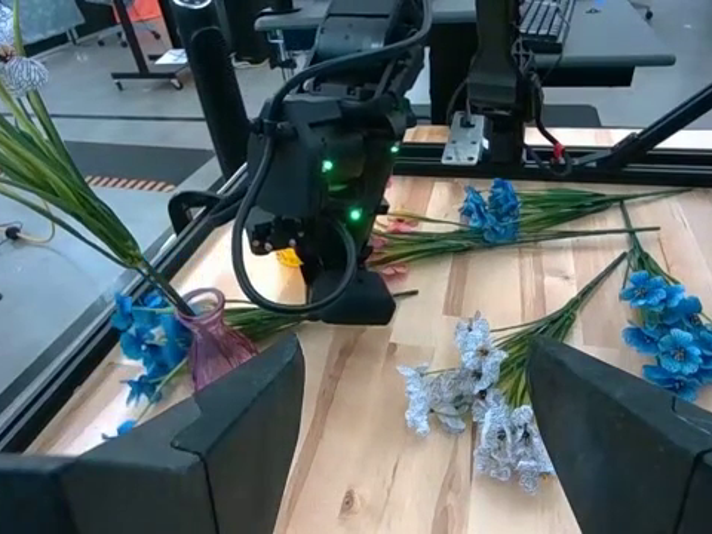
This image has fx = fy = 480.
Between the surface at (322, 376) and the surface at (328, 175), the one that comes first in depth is the surface at (328, 175).
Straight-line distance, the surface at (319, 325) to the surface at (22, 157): 0.29 m.
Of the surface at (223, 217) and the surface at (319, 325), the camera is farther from the surface at (223, 217).
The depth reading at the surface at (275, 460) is 0.08 m.
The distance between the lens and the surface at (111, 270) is 2.11 m.
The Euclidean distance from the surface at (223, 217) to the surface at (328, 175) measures 0.36 m.
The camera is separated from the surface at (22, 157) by 0.24 m.
